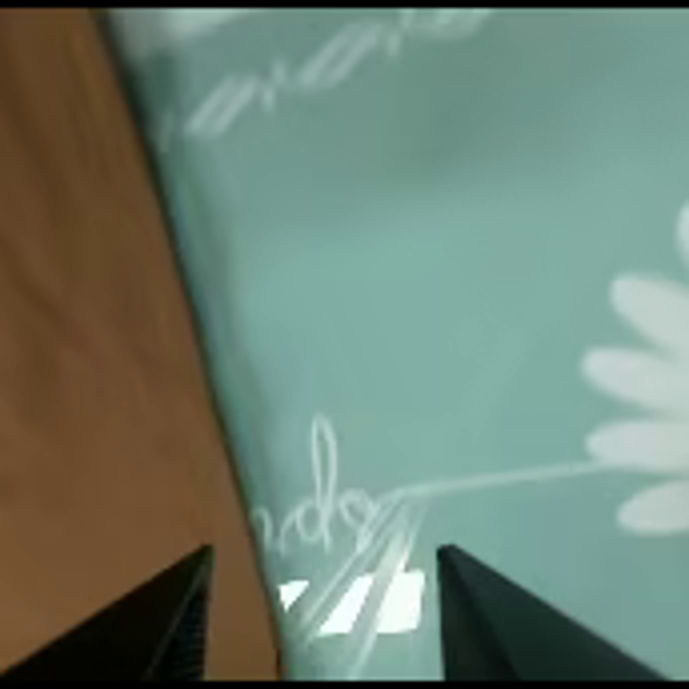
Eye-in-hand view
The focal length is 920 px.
**Tell me if the point at 314,486 is farther away than the point at 598,178.**
Yes.

**Need depth of the point at 426,422 from the camera. (in inches) Number only.**
10.3

**is the camera less than 20 in away from the point at 342,526**
Yes.

**Report the point-to-point distance between the point at 370,374 and the point at 342,526. (in inches) Number only.**
2.2

